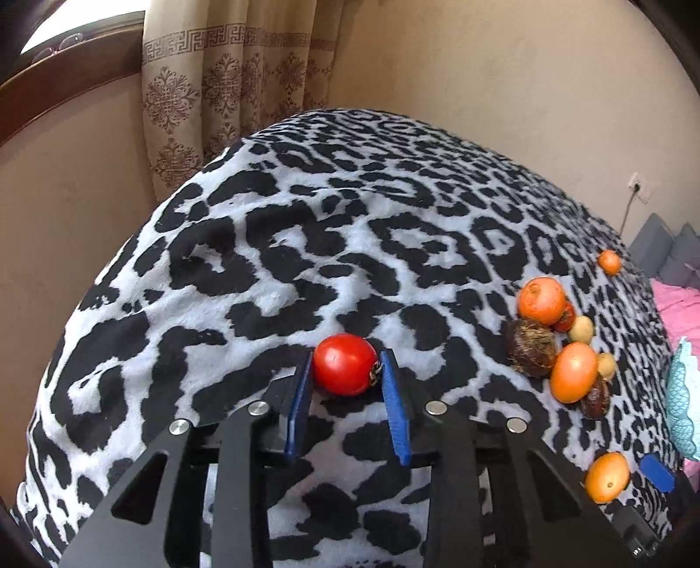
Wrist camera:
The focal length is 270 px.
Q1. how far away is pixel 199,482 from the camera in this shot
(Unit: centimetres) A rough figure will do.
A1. 5 centimetres

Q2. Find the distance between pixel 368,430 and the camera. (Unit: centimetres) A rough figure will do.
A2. 11 centimetres

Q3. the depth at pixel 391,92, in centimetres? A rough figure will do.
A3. 89 centimetres

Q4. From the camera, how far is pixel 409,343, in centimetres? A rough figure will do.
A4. 14 centimetres

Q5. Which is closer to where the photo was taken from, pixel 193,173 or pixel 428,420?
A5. Pixel 428,420

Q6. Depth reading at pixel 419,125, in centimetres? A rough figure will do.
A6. 39 centimetres

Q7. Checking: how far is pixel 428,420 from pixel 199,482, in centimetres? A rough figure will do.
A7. 7 centimetres

